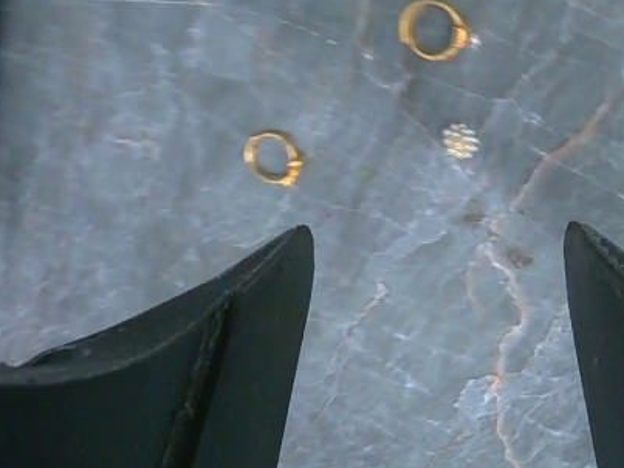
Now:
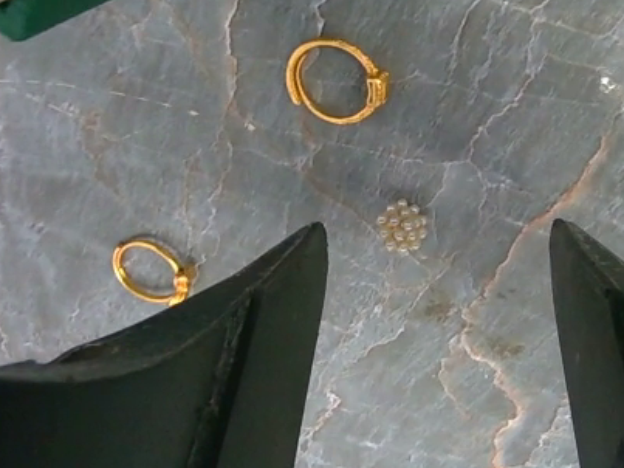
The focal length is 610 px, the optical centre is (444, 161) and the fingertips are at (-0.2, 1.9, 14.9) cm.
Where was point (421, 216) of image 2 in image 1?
[473, 139]
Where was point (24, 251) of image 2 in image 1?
[185, 133]
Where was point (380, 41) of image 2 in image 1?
[467, 6]
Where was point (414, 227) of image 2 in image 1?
[466, 147]
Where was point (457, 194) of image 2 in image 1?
[501, 124]
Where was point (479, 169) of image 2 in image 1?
[519, 107]
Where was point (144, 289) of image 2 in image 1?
[264, 171]
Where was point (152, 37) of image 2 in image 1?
out of view
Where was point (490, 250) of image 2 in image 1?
[518, 172]
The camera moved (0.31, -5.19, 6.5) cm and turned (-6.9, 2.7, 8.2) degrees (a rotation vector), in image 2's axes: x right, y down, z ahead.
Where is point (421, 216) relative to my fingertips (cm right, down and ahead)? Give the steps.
In image 1: (473, 139)
Lens distortion: small
Without the rotation = (473, 139) rotated by (6.9, -2.7, -8.2) degrees = (436, 63)
Parallax in y = 63 - 216 = -153 px
Pixels from centre = 63 - 161 = -98 px
Depth = (focal length × move down - pixels from centre × move ahead) / parallax = (610 × (-5.19) - (-98) × 6.5) / (-153) = (-3165.9 - (-637)) / (-153) = -2528.9 / (-153) = 16.5 cm
Right of the camera = (x - centre x) × depth / focal length = (421 - 444) × 16.5 / 610 = -0.6 cm
Down from the camera = (y - centre y) × depth / focal length = (216 - 161) × 16.5 / 610 = 1.5 cm
From the fingertips = (right, down, depth) - fingertips = (-0.6, 1.5, 16.5) - (-0.2, 1.9, 14.9) = (-0.4, -0.4, 1.6) cm
Is that point where the fingertips would close? maybe
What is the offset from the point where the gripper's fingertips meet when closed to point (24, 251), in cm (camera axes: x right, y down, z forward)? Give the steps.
In image 1: (185, 133)
Lens distortion: small
Without the rotation = (185, 133) rotated by (6.9, -2.7, -8.2) degrees = (141, 98)
Parallax in y = 98 - 251 = -153 px
Pixels from centre = 98 - 161 = -63 px
Depth = (focal length × move down - pixels from centre × move ahead) / parallax = (610 × (-5.19) - (-63) × 6.5) / (-153) = (-3165.9 - (-409.5)) / (-153) = -2756.4 / (-153) = 18.0 cm
Right of the camera ≈ -12.6 cm
Down from the camera ≈ 2.7 cm
From the fingertips = (right, down, depth) - fingertips = (-12.6, 2.7, 18.0) - (-0.2, 1.9, 14.9) = (-12.4, 0.8, 3.1) cm
Is that point where the fingertips would close? no
